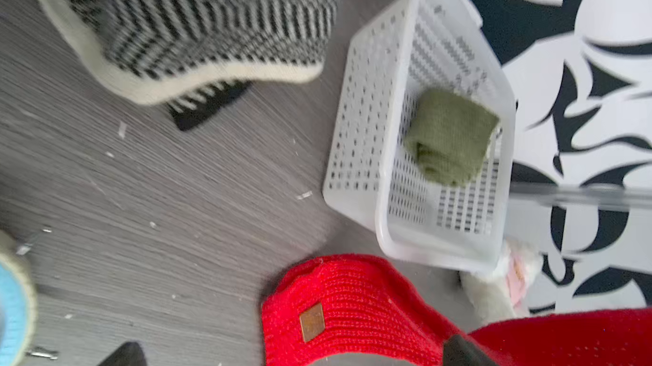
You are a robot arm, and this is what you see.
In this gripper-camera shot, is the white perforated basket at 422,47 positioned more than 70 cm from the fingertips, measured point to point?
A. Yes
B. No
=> B.
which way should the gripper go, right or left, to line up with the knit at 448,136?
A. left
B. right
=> B.
